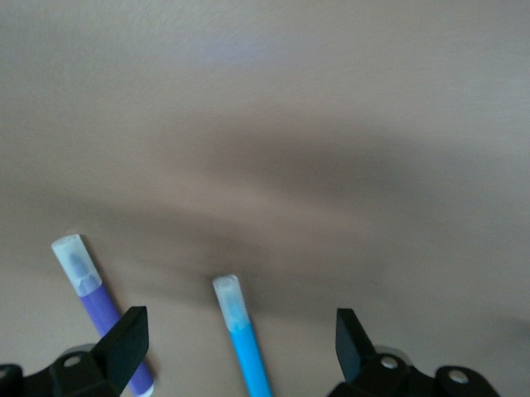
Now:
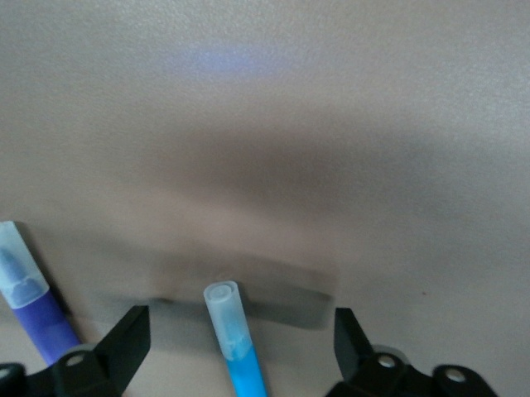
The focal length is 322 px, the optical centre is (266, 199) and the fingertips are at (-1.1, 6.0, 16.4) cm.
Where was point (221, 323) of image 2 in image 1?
[226, 305]
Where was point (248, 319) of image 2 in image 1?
[246, 303]
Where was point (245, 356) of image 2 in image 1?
[244, 329]
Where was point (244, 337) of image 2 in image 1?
[243, 315]
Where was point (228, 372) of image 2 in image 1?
[232, 342]
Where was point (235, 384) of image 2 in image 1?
[237, 350]
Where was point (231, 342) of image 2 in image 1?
[233, 319]
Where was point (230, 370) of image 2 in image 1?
[233, 339]
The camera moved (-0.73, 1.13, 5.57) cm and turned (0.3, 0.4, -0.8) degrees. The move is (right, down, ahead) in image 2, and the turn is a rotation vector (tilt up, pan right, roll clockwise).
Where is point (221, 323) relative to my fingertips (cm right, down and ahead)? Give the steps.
Match in image 1: (226, 305)
Lens distortion: small
Without the rotation = (226, 305) rotated by (-0.3, -0.4, 0.8) degrees = (222, 306)
Parallax in y = 306 - 323 = -17 px
Pixels from centre = 306 - 199 = 107 px
Depth = (focal length * move down - pixels from centre * move ahead) / parallax = (322 * 1.13 - 107 * 5.57) / (-17) = (363.86 - 595.99) / (-17) = -232.13 / (-17) = 13.7 cm
Right of the camera = (x - centre x) * depth / focal length = (221 - 266) * 13.7 / 322 = -1.9 cm
Down from the camera = (y - centre y) * depth / focal length = (323 - 199) * 13.7 / 322 = 5.3 cm
From the fingertips = (right, down, depth) - fingertips = (-1.9, 5.3, 13.7) - (-1.1, 6.0, 16.4) = (-0.8, -0.7, -2.7) cm
Between the fingers? maybe
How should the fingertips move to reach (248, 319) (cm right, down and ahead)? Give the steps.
Match in image 1: (246, 303)
Lens distortion: small
Without the rotation = (246, 303) rotated by (-0.3, -0.4, 0.8) degrees = (242, 305)
Parallax in y = 305 - 319 = -14 px
Pixels from centre = 305 - 199 = 106 px
Depth = (focal length * move down - pixels from centre * move ahead) / parallax = (322 * 1.13 - 106 * 5.57) / (-14) = (363.86 - 590.42) / (-14) = -226.56 / (-14) = 16.2 cm
Right of the camera = (x - centre x) * depth / focal length = (248 - 266) * 16.2 / 322 = -0.9 cm
Down from the camera = (y - centre y) * depth / focal length = (319 - 199) * 16.2 / 322 = 6.0 cm
From the fingertips = (right, down, depth) - fingertips = (-0.9, 6.0, 16.2) - (-1.1, 6.0, 16.4) = (0.2, 0.0, -0.2) cm
Between the fingers? yes
